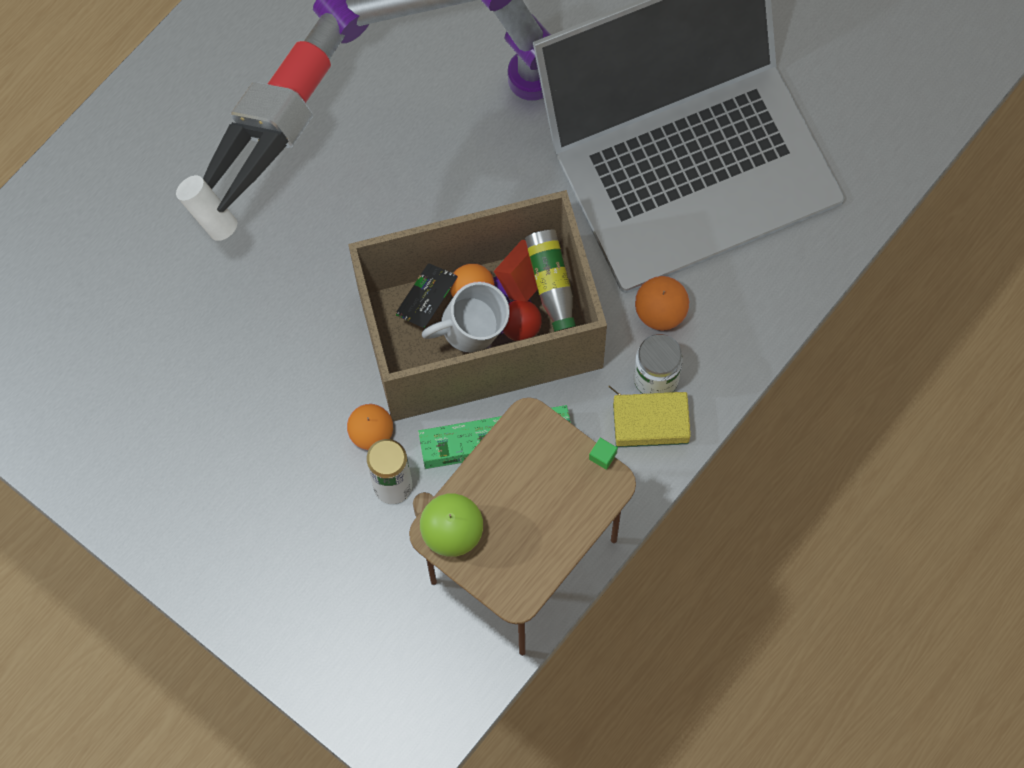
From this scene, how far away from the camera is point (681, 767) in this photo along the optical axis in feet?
11.698

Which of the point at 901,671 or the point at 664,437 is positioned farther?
the point at 901,671

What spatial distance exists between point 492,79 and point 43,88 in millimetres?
1164

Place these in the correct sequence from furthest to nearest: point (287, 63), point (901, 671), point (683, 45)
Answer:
point (901, 671) > point (683, 45) > point (287, 63)

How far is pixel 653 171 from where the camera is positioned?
3.095 m

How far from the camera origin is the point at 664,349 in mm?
2914

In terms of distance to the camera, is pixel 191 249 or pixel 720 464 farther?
pixel 720 464

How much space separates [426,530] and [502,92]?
0.809m

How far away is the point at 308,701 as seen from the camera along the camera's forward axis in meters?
2.869

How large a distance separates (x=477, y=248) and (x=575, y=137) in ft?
0.764

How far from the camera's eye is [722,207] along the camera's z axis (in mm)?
3076

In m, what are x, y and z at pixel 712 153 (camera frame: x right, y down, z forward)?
(0.285, -0.327, 3.102)

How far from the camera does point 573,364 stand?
296.5 cm

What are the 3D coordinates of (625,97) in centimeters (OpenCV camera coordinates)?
(16.0, -40.3, 307.6)

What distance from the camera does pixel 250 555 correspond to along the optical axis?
9.624 ft

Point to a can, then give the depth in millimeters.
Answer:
[389, 471], 2830 millimeters

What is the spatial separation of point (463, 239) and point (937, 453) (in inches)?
45.34

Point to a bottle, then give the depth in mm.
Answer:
[551, 278], 2899 mm

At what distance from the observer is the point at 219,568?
292.8cm
